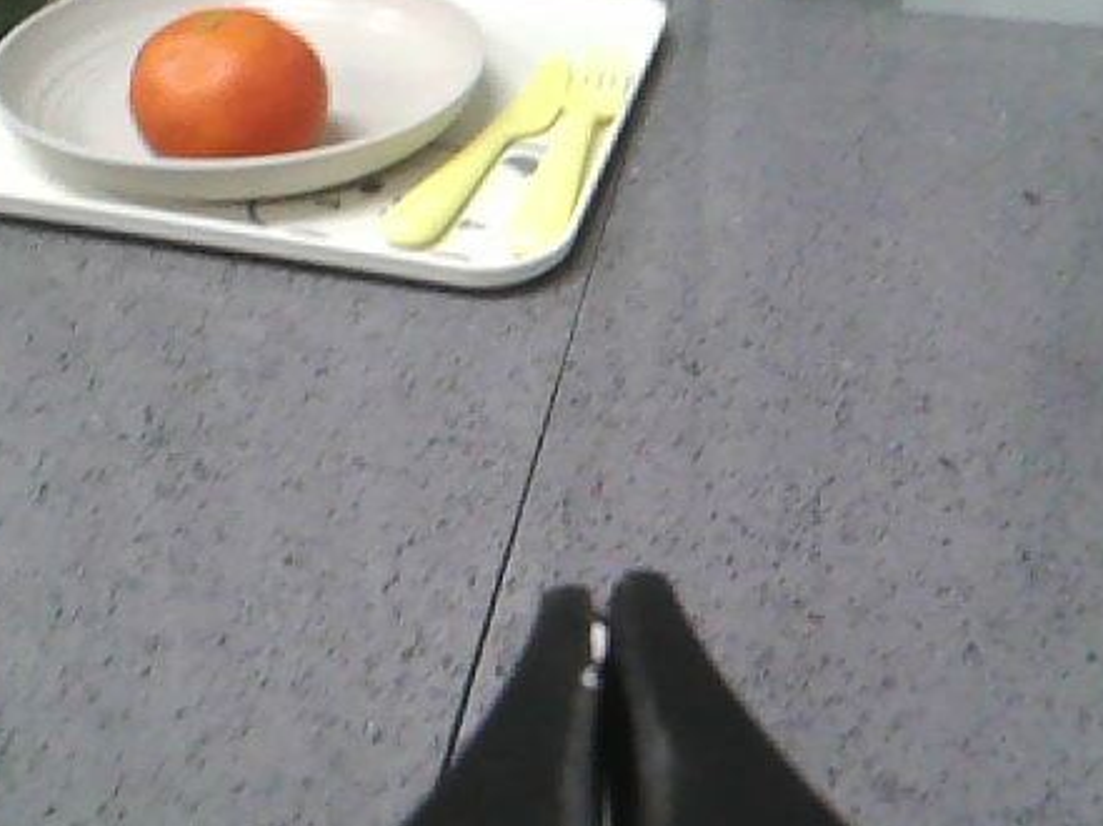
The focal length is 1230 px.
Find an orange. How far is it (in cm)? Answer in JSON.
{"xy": [231, 83], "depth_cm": 44.7}
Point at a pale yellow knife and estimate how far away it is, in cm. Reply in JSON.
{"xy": [423, 214], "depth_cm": 46.6}
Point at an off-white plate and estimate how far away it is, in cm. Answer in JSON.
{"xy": [396, 46], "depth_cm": 60.0}
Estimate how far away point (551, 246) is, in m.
0.439
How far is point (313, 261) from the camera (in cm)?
44.0
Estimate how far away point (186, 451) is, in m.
0.367
